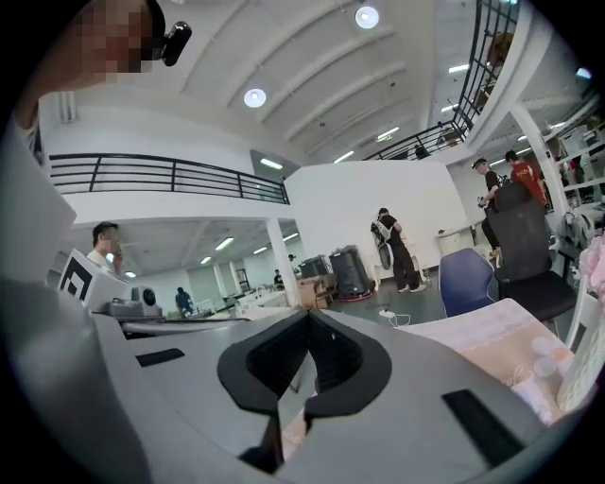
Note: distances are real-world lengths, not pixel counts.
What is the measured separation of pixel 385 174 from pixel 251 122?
432.0 centimetres

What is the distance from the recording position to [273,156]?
4.351 metres

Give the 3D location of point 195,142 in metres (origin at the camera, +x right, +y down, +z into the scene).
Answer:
(-2.367, -2.097, 2.238)

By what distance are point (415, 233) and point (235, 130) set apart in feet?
16.383

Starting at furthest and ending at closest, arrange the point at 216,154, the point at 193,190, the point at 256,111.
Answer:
the point at 256,111 → the point at 216,154 → the point at 193,190

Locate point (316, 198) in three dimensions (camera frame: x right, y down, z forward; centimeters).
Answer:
(25.6, -103.6, 349.5)

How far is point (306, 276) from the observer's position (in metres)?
3.042

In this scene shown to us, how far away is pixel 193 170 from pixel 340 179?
10.183 ft

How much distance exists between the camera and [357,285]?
8.142 ft

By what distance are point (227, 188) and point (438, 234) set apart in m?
4.163

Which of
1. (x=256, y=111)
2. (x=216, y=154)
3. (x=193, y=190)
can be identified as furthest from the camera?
(x=256, y=111)

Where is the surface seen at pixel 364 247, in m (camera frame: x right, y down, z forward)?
(1.238, 0.147, 2.901)

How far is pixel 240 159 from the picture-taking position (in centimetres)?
315.7

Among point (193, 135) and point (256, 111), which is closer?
point (193, 135)

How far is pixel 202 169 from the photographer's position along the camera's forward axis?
230.0 cm

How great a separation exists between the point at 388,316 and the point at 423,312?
451 mm

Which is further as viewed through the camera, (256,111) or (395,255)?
(256,111)

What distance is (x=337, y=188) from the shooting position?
3173 millimetres

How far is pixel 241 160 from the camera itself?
10.415ft

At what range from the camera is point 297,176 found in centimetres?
380.2

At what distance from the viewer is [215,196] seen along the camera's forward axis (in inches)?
88.76

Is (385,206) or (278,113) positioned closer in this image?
(385,206)

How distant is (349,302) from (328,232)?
1.623 meters
